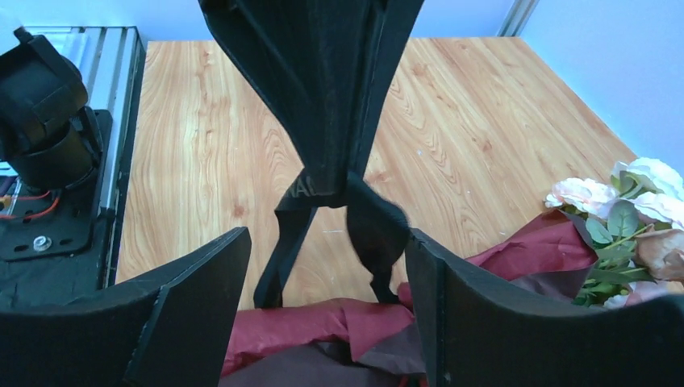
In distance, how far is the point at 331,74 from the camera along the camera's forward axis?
0.094 metres

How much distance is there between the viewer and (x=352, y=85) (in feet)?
0.327

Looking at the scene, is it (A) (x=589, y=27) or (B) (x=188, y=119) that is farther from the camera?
(A) (x=589, y=27)

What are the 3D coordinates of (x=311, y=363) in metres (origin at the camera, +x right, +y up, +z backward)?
(-0.017, -0.109, -0.218)

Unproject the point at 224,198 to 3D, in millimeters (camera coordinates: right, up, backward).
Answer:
(-127, -8, -386)

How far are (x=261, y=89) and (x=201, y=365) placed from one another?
90mm

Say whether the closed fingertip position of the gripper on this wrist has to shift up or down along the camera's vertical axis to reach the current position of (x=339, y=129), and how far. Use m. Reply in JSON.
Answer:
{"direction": "up", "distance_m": 0.039}

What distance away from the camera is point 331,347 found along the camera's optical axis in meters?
0.235

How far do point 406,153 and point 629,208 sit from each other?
0.790ft

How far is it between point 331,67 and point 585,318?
78 millimetres

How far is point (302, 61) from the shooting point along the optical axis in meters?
0.103

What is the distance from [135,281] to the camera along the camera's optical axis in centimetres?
8.8

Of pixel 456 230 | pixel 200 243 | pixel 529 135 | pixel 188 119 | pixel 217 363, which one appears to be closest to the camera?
pixel 217 363

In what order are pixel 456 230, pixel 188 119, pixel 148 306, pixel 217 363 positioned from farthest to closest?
pixel 188 119
pixel 456 230
pixel 217 363
pixel 148 306

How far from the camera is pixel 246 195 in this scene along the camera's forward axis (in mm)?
391

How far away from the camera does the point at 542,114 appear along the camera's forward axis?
56.0 centimetres

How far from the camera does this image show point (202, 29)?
1.896ft

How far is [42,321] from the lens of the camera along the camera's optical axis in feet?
0.153

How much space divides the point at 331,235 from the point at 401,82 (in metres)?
0.312

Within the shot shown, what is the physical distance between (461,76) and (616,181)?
0.968 ft

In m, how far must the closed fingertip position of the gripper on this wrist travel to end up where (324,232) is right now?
0.229

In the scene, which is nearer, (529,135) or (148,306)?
(148,306)

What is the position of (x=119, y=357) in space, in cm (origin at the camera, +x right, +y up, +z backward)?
(-4.0, -3.1, -6.3)

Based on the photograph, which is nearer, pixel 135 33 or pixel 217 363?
pixel 217 363

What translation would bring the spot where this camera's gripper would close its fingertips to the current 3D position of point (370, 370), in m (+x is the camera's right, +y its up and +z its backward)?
(0.027, -0.099, -0.079)

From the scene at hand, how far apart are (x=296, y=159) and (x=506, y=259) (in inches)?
10.39

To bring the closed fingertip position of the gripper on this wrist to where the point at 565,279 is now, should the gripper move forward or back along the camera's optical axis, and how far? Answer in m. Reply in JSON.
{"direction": "forward", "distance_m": 0.106}
